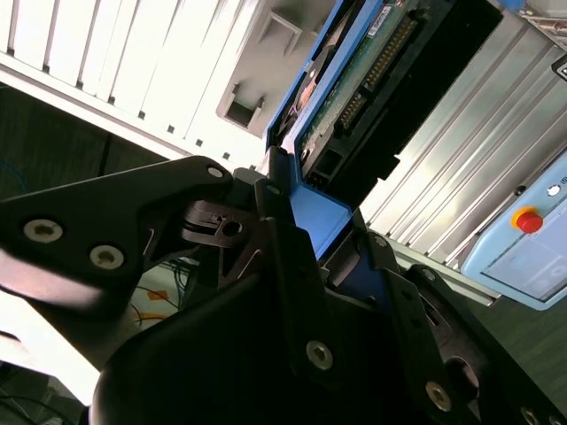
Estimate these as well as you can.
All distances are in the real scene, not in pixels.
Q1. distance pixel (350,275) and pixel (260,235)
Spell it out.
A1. Four centimetres.

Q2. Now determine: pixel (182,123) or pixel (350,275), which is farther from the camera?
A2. Pixel (182,123).

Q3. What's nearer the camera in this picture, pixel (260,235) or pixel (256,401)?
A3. Pixel (256,401).

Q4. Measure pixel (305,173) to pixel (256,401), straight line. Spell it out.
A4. Nine centimetres.

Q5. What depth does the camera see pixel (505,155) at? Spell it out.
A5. Forty-eight centimetres.

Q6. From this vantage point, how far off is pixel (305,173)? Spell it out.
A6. Fourteen centimetres.

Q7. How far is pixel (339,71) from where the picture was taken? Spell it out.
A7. Fifteen centimetres.

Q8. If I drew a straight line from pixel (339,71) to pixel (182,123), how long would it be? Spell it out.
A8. Thirty-five centimetres.

